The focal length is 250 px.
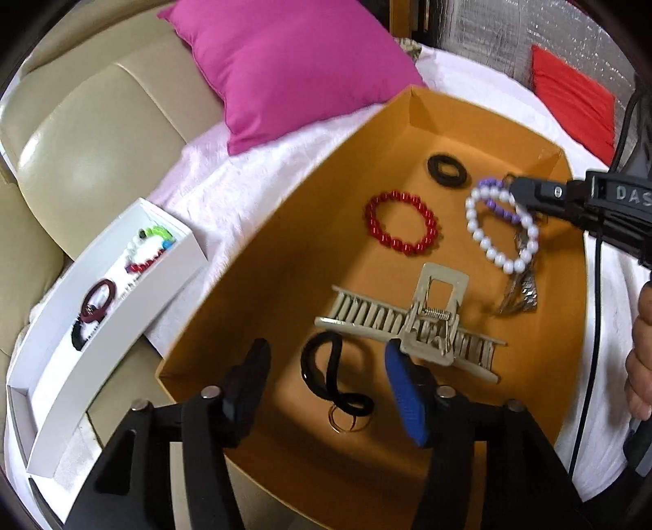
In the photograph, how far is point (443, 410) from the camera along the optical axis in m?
0.065

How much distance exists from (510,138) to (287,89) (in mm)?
273

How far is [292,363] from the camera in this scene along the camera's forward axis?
15.6 cm

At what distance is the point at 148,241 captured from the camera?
21.9cm

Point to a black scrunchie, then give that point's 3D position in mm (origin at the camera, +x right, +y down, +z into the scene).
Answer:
(446,169), at (125, -114, 218)

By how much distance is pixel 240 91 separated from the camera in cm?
22.9

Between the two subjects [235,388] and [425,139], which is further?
[425,139]

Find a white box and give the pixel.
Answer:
[49, 367]

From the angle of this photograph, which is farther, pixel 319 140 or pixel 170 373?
pixel 319 140

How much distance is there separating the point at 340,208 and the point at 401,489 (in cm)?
21.7

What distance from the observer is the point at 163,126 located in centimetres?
24.3

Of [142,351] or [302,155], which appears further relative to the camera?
[302,155]

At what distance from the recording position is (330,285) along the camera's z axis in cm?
17.7

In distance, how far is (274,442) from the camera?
129 millimetres

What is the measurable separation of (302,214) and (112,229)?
235 millimetres

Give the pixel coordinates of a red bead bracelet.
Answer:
(401, 222)

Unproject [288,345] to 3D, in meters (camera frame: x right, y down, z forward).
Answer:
(-0.024, 0.043, 0.161)

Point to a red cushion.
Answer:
(571, 90)

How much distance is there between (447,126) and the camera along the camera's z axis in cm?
23.8

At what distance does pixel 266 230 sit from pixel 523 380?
202 mm

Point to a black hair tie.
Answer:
(326, 371)

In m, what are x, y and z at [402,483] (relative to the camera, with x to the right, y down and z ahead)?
(0.049, 0.128, 0.113)

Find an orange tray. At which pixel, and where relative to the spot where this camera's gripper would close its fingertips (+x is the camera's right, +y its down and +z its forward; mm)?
[261, 285], offset (-40, -31, 26)
